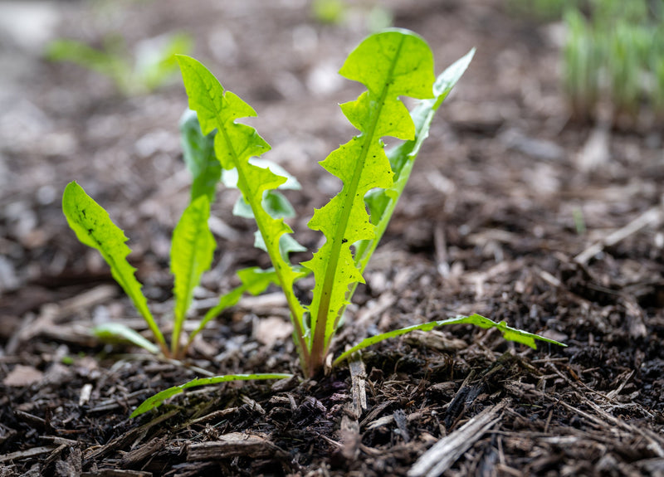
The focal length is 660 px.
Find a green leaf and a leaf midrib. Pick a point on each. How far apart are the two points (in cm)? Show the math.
Green leaf: at (364, 164), depth ~ 22.3 cm
Leaf midrib: at (346, 209), depth ~ 22.8 cm
Gap in the image plane ~ 1.6 cm
Depth gap = 22.8 - 22.3 = 0.5 cm
Straight-line distance = sqrt(gap in the image plane**2 + depth gap**2) = sqrt(1.6**2 + 0.5**2) = 1.7 cm
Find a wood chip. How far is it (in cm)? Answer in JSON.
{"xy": [235, 448], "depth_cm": 21.8}
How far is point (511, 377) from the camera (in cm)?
23.7
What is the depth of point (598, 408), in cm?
22.0
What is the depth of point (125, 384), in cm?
27.5
